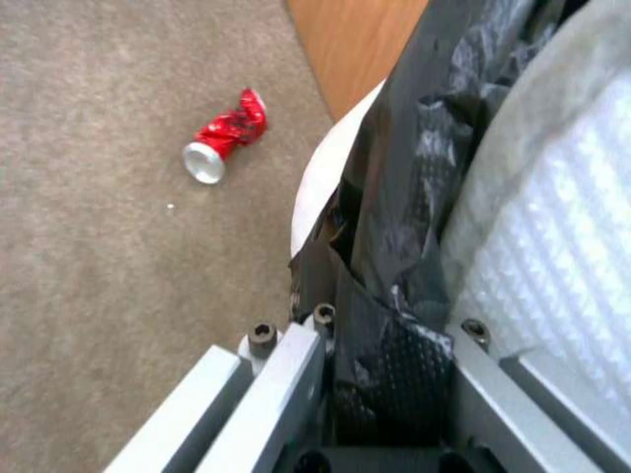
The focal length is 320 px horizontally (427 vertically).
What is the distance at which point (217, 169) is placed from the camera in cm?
41.0

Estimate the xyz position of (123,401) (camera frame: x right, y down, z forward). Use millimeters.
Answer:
(-202, 132, 338)

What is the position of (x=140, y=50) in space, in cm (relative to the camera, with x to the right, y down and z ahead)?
(-24.5, -19.8, 45.1)

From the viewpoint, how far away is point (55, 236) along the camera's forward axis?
0.356 metres

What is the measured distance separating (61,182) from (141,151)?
0.090 m

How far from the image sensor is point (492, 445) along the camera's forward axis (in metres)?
0.070

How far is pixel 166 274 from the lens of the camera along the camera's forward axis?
386 mm

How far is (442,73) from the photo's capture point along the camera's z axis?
0.255 feet

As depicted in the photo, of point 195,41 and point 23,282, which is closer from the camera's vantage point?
point 23,282

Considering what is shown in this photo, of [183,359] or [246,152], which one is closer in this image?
[183,359]

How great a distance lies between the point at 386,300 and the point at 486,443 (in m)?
0.032

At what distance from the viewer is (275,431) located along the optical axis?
65 millimetres

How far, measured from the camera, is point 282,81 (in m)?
0.528

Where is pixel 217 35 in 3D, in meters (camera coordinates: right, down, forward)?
(-0.152, -0.239, 0.506)

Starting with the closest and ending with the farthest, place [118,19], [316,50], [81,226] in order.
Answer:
[81,226], [118,19], [316,50]

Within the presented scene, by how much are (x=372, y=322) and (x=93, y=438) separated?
364 millimetres

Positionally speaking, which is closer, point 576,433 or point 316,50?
point 576,433

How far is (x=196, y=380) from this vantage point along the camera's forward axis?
0.250 feet

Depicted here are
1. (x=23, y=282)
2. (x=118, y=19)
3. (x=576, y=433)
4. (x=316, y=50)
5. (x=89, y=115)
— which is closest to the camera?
(x=576, y=433)

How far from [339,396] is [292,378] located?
1.7 centimetres

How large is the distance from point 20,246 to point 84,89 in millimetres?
166

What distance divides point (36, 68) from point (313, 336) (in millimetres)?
493

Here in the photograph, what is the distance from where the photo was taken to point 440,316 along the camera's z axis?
81 millimetres
